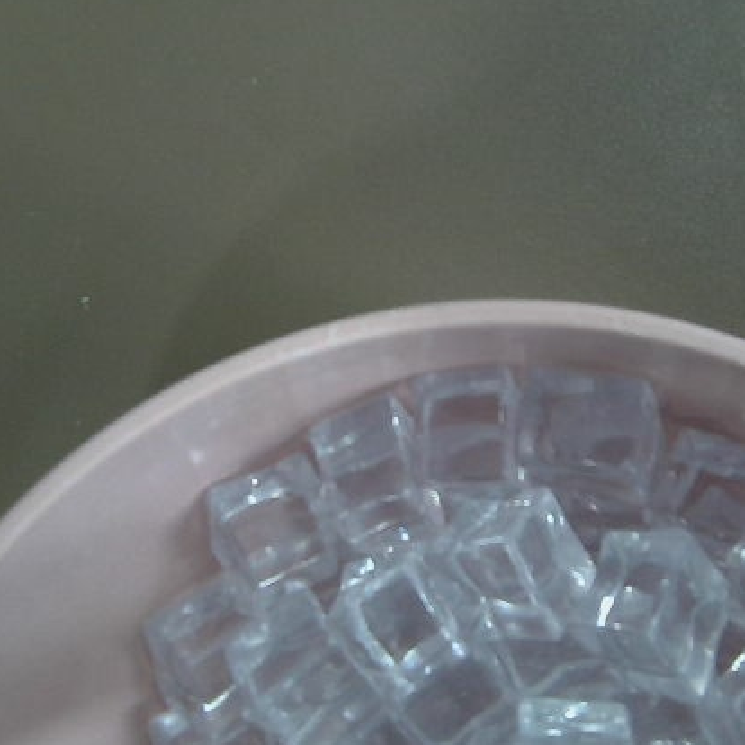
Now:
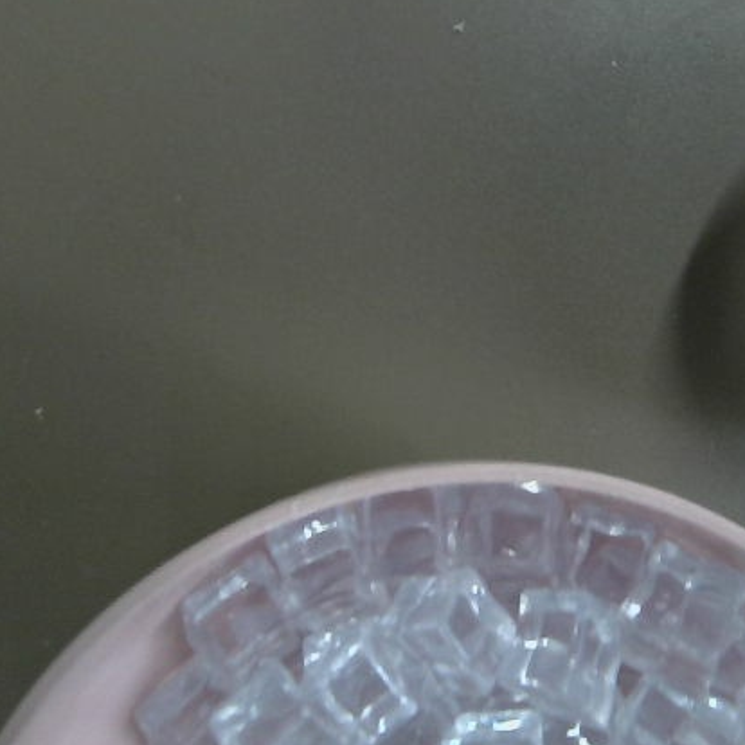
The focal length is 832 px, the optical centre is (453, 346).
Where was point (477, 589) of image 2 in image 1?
[553, 518]
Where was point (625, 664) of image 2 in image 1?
[731, 624]
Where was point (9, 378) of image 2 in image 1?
[53, 261]
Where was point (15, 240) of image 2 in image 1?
[76, 111]
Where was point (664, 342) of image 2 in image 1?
out of view
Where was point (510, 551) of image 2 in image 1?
[594, 463]
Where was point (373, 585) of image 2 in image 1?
[427, 494]
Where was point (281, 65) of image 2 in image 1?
out of view
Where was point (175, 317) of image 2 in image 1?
[235, 208]
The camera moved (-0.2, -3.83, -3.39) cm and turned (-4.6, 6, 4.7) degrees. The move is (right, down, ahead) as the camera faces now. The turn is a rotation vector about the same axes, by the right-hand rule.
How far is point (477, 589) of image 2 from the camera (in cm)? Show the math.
In image 1: (553, 518)
Lens distortion: small
Without the rotation = (553, 518) rotated by (4.6, -6, -4.7) degrees = (475, 443)
Disparity in y = 443 - 589 = -146 px
Pixels from centre = 443 - 346 = 97 px
Depth = (focal length × move down - pixels from centre × move ahead) / disparity = (832 × (-3.83) - 97 × (-3.39)) / (-146) = (-3186.56 - (-328.83)) / (-146) = -2857.73 / (-146) = 19.6 cm
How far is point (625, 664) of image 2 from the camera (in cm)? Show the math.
In image 1: (731, 624)
Lens distortion: small
Without the rotation = (731, 624) rotated by (4.6, -6, -4.7) degrees = (650, 526)
Disparity in y = 526 - 664 = -138 px
Pixels from centre = 526 - 346 = 180 px
Depth = (focal length × move down - pixels from centre × move ahead) / disparity = (832 × (-3.83) - 180 × (-3.39)) / (-138) = (-3186.56 - (-610.2)) / (-138) = -2576.36 / (-138) = 18.7 cm
